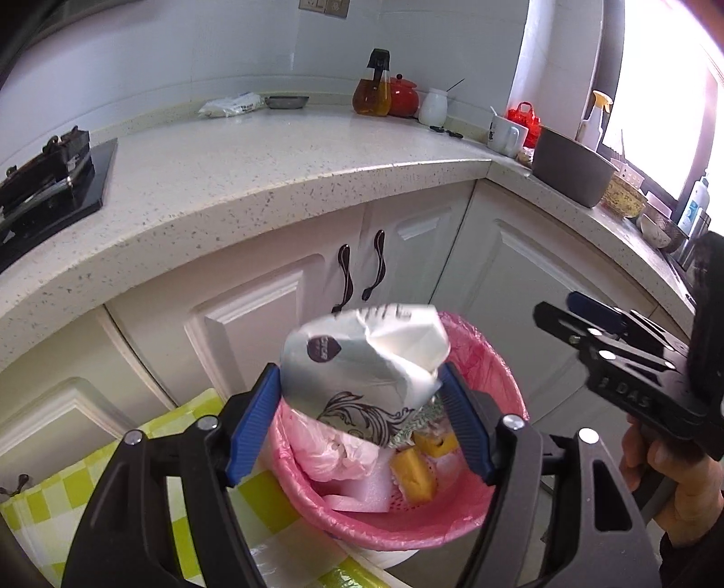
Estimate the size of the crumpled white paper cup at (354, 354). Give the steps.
Actual size ≈ 6.6 cm
Opposite edges: (295, 330), (437, 389)
Apparent size = √((437 - 295)² + (389 - 330)²) = 154 px
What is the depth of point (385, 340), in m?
0.115
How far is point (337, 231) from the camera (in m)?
0.312
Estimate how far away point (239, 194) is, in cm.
16.9
